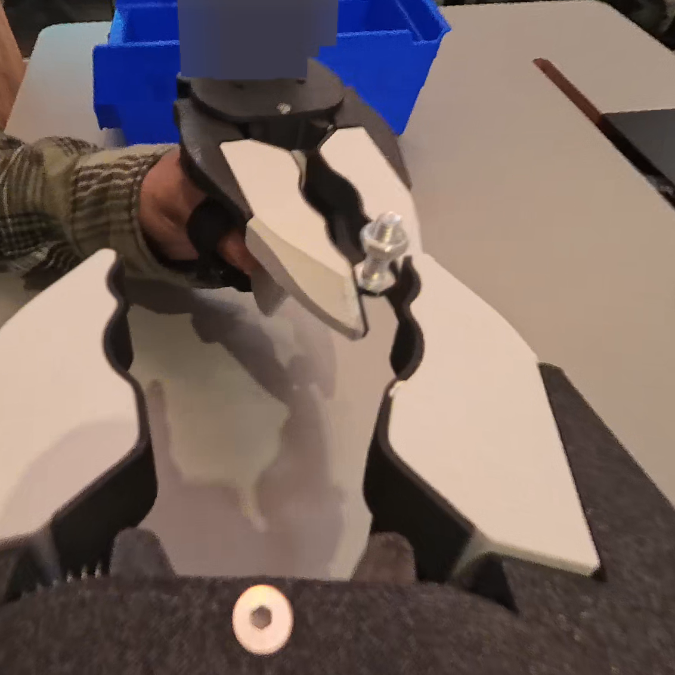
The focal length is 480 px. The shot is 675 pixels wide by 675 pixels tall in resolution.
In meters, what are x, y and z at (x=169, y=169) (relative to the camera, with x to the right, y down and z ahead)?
(-0.081, -0.081, 0.215)

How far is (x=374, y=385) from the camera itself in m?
0.31

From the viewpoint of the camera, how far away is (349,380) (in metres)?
0.31

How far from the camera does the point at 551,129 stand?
0.49 meters

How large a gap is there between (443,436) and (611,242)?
1.296 feet

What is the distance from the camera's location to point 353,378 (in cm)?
31.2

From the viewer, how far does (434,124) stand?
0.48 meters

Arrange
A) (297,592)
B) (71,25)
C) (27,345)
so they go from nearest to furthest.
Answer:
(297,592), (27,345), (71,25)

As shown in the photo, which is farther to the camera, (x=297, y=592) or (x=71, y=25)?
(x=71, y=25)

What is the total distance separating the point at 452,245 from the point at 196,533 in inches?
10.78

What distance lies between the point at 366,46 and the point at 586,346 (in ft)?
0.90

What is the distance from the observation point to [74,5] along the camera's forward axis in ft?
6.47

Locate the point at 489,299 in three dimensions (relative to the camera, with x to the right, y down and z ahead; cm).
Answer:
(10.6, -2.9, 36.3)

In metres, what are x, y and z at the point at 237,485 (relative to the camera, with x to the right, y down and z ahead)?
(-0.056, 0.079, 0.267)

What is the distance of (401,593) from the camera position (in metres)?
0.06

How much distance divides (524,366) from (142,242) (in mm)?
215

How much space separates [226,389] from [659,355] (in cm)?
28.3

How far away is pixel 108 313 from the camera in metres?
0.09

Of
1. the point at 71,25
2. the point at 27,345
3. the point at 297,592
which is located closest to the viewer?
the point at 297,592

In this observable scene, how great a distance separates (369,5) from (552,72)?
221mm

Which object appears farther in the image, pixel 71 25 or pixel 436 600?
pixel 71 25

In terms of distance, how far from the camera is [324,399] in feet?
0.99

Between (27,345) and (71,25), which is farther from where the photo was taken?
(71,25)
